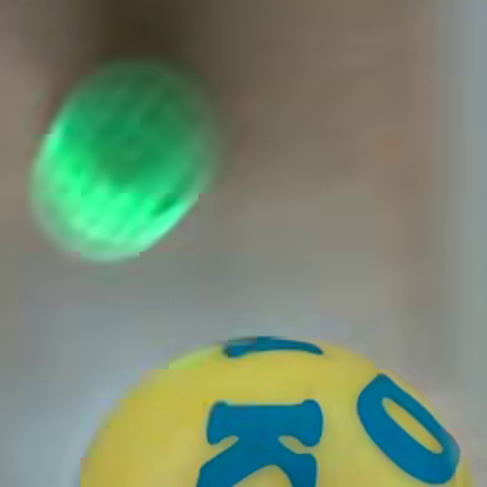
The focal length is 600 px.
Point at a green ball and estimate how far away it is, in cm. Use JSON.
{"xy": [125, 157], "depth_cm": 19.3}
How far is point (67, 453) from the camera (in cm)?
23.2
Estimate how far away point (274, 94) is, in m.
0.224
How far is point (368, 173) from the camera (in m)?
0.233
